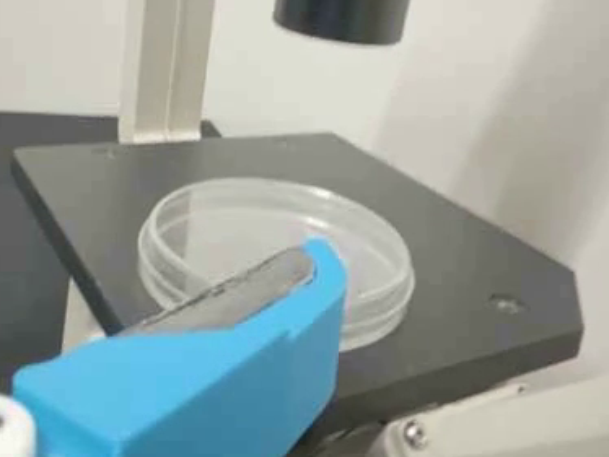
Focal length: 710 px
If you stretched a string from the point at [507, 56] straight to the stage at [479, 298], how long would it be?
They're about 0.223 metres apart.

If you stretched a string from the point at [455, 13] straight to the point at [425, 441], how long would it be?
They're about 0.333 metres apart.

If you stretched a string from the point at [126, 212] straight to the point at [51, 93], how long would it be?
They're about 0.659 metres apart.

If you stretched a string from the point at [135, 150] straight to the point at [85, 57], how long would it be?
They're about 0.578 metres apart.

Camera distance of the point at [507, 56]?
Somewhere near 0.438 metres.

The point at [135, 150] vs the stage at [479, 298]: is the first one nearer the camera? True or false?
false

